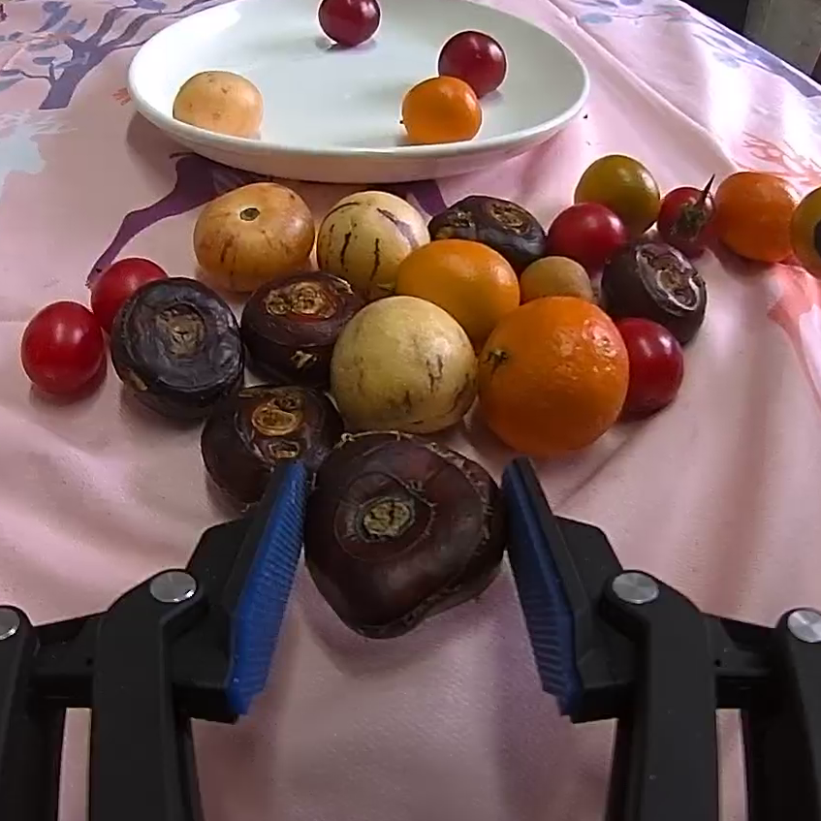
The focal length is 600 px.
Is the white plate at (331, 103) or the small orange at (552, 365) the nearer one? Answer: Between the white plate at (331, 103) and the small orange at (552, 365), the lens is nearest to the small orange.
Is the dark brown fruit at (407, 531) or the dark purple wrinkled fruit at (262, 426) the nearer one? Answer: Between the dark brown fruit at (407, 531) and the dark purple wrinkled fruit at (262, 426), the lens is nearest to the dark brown fruit.
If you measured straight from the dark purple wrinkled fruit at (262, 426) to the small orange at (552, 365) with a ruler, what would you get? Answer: The dark purple wrinkled fruit at (262, 426) and the small orange at (552, 365) are 3.0 inches apart.
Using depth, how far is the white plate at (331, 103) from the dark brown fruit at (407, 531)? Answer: Between the white plate at (331, 103) and the dark brown fruit at (407, 531), the distance is 10.4 inches.
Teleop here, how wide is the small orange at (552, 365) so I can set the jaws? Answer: Side to side, the width of the small orange at (552, 365) is about 1.6 inches.
